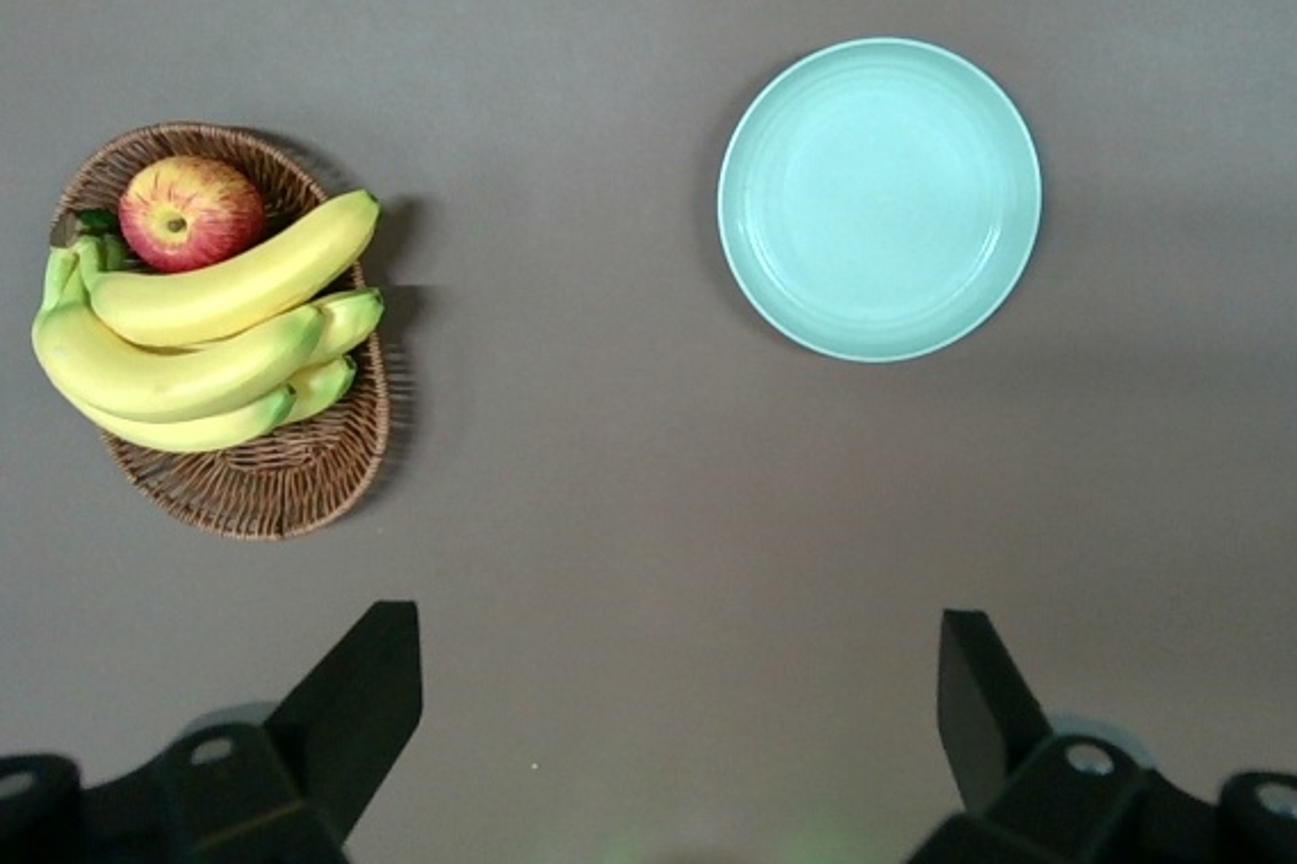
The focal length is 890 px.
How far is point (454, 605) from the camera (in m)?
0.645
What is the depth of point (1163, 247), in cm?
56.9
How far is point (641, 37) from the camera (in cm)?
55.0
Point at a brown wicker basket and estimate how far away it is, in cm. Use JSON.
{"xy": [265, 488], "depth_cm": 60.9}
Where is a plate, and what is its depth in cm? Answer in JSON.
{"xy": [878, 178], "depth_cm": 56.1}
